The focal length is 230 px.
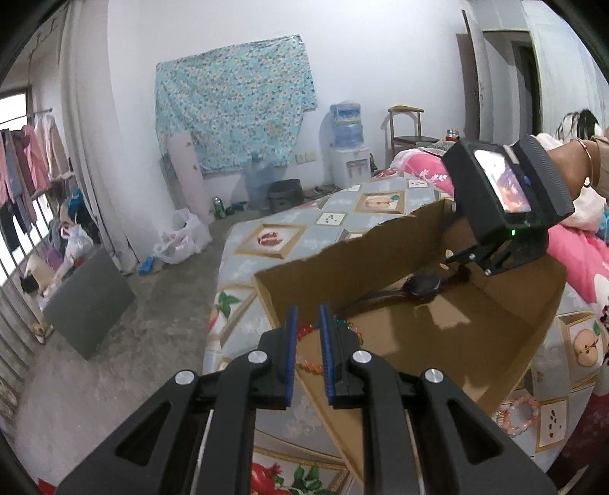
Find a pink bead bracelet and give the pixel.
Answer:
(522, 415)

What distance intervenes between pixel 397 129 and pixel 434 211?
6.560ft

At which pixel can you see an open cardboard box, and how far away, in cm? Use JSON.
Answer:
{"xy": [437, 342], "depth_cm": 23.9}

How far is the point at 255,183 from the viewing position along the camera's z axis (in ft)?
5.74

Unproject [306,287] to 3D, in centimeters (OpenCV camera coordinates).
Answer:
(0.2, 3.5, 26.9)

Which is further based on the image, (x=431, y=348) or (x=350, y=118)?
(x=350, y=118)

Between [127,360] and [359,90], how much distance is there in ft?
8.07

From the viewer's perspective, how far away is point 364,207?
567 millimetres

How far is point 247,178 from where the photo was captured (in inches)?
69.12

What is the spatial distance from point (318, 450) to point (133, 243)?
1773 mm

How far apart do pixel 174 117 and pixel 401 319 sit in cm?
203.9

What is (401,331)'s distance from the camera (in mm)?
266

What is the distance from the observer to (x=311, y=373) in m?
0.24

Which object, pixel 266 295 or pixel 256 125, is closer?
pixel 266 295

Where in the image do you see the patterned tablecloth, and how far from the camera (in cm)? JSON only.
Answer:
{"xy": [266, 236], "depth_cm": 52.6}

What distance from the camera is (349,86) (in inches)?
61.95

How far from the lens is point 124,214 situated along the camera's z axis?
1.25 metres

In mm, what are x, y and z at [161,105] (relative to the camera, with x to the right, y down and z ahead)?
(-1159, -1225, 1332)

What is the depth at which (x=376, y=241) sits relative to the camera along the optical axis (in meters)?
0.29

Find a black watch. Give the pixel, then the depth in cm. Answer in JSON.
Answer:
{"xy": [423, 286], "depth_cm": 30.1}
